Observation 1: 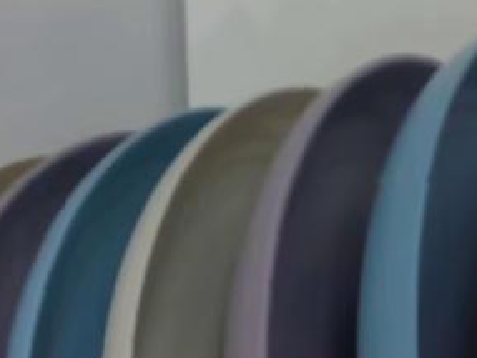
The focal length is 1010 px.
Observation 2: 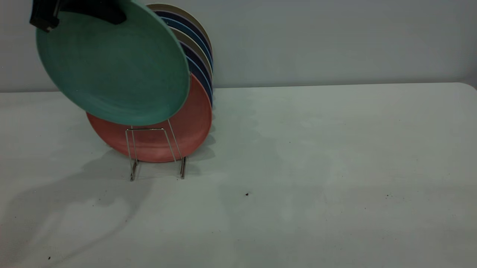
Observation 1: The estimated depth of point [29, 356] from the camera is 27 cm.
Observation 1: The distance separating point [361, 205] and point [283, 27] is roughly 22 cm.
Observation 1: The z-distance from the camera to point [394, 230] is 22 cm.
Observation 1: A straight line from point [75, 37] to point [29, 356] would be 23 cm long.
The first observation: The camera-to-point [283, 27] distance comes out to 48 cm.
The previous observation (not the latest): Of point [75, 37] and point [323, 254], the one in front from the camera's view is point [323, 254].
